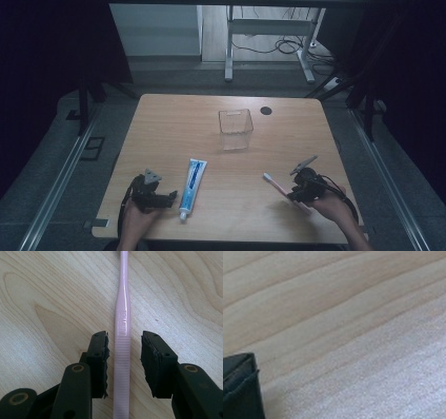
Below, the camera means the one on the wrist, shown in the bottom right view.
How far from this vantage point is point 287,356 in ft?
0.368

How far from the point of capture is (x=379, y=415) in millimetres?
97

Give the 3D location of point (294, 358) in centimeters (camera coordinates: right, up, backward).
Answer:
(-1.3, -0.8, -11.1)

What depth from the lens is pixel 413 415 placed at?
96 mm

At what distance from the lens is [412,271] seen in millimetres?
122

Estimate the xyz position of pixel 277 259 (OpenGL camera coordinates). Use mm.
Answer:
(-21, 28, -133)

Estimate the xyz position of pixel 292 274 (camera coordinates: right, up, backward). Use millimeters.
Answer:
(-15, 22, -129)

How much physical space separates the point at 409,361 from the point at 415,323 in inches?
0.57

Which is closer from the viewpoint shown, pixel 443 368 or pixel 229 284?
pixel 443 368

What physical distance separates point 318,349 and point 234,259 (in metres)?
0.052

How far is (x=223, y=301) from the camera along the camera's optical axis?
0.416 feet

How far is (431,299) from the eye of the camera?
0.115 meters

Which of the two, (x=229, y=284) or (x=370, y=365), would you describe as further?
(x=229, y=284)

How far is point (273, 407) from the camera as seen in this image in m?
0.104

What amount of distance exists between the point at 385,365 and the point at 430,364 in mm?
15

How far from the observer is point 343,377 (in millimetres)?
105

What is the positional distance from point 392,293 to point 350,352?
2.7 cm

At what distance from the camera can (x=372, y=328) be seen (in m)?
0.113

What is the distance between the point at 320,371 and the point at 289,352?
0.043 feet
